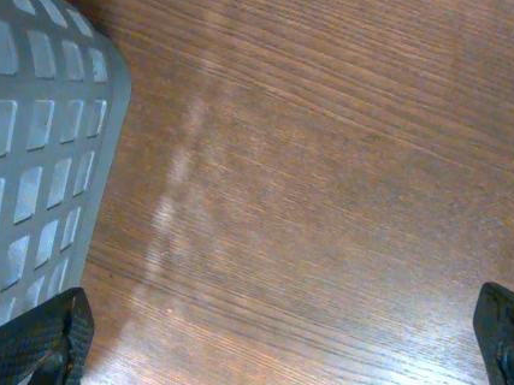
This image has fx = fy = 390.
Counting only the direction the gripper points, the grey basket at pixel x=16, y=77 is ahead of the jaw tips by 83 mm.
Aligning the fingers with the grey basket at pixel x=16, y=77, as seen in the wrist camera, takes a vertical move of 38 mm up.
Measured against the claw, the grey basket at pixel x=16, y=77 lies left.
